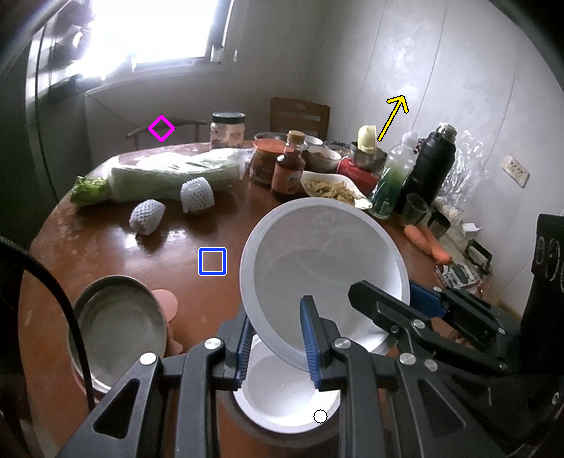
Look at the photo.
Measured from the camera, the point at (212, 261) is 320 millimeters away.
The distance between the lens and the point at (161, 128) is 987 millimeters.
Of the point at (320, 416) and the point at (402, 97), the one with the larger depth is the point at (402, 97).
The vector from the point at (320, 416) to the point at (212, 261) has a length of 258 millimeters.
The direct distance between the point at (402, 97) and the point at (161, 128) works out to 1315 millimeters.
